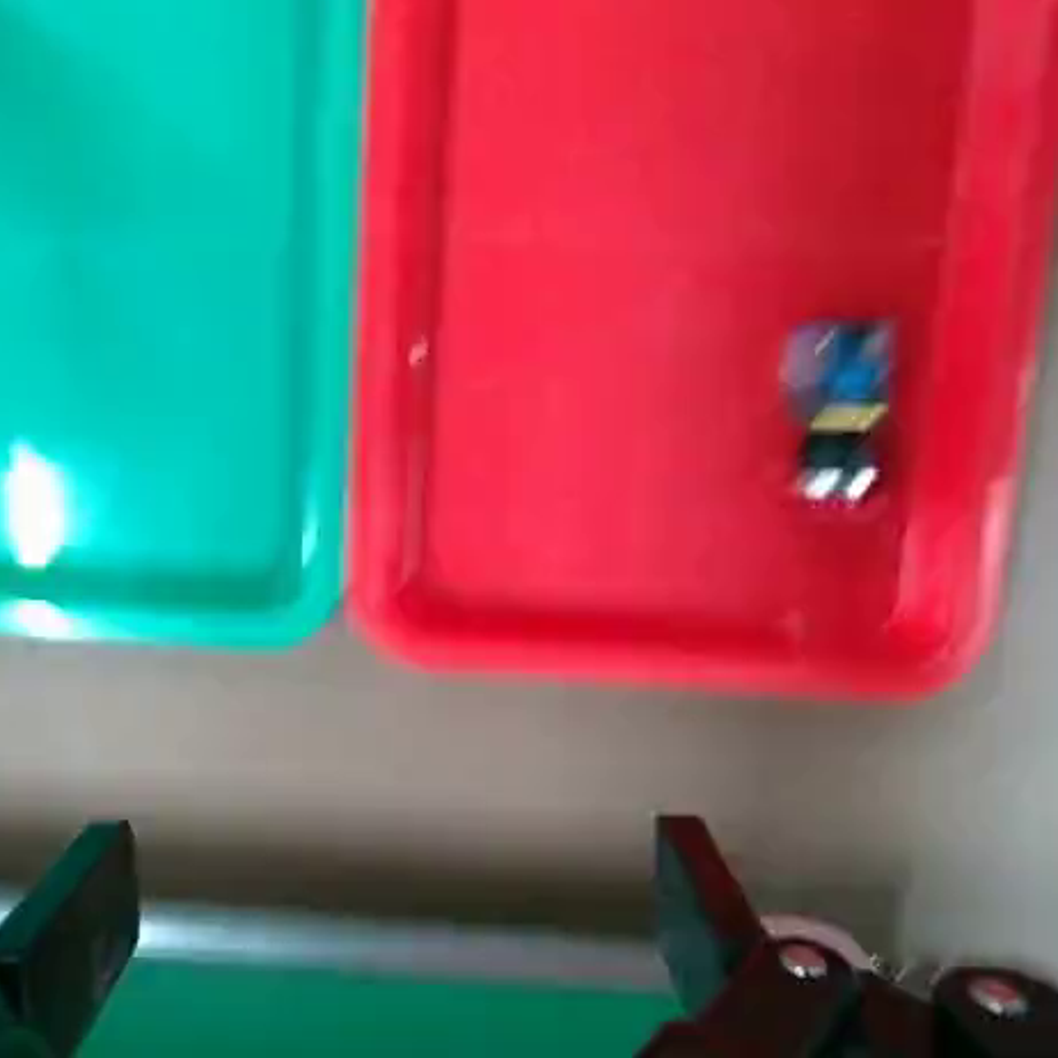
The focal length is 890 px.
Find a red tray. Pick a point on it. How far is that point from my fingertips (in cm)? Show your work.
Where the fingertips would meet: pixel (403, 823), depth ≈ 15.6 cm
Red tray: pixel (644, 166), depth ≈ 36.4 cm
Forward = object depth − fingertip depth = 36.4 − 15.6 = 20.8 cm
Right of the fingertips ≈ 8.8 cm
Down from the fingertips ≈ -19.8 cm
Straight-line distance = √(forward² + right² + down²) = √(20.8² + 8.8² + (-19.8)²) = 30.0 cm
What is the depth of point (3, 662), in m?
0.411
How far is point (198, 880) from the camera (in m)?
0.420
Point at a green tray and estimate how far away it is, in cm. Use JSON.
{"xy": [40, 198], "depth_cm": 38.1}
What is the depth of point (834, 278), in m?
0.366
